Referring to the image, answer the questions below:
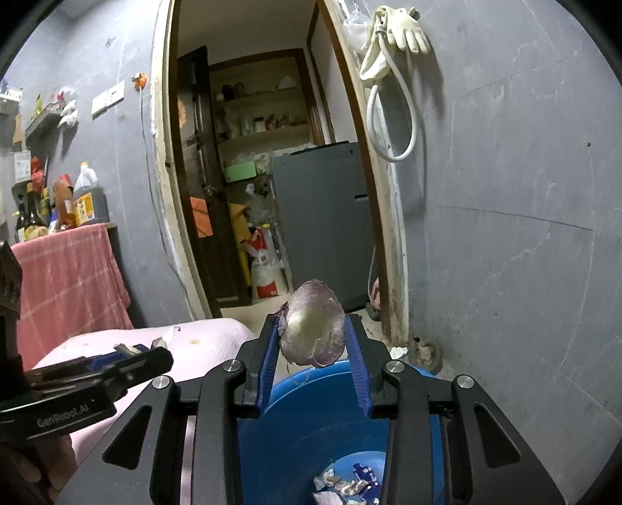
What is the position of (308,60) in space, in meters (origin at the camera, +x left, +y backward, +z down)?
(0.003, -1.550, -1.728)

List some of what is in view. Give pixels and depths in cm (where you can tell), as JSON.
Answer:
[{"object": "doorway", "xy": [271, 155]}, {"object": "blue bucket", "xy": [295, 419], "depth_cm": 30.0}, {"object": "purple onion skin", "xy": [313, 330], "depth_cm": 11.3}, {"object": "red cloth", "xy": [65, 280]}]

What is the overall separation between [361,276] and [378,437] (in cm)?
90.5

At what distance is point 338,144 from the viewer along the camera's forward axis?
1041mm

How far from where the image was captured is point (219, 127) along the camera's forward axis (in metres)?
1.674

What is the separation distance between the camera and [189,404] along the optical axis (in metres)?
0.062

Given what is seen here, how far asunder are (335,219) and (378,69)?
2.318 ft

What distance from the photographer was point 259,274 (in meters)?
1.646

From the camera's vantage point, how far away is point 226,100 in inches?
65.20

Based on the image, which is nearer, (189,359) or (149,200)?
(189,359)

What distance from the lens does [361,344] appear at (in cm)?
9.0

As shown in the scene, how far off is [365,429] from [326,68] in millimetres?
1951

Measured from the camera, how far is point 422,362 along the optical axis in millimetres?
737

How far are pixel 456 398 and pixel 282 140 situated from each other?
2.076 metres

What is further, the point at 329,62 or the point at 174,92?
the point at 329,62

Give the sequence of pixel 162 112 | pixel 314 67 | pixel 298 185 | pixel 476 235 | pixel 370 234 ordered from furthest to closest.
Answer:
pixel 314 67
pixel 370 234
pixel 298 185
pixel 162 112
pixel 476 235

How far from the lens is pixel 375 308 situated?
114.6 cm

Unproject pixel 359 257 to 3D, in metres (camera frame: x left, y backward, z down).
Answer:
(-0.255, -1.171, -0.007)
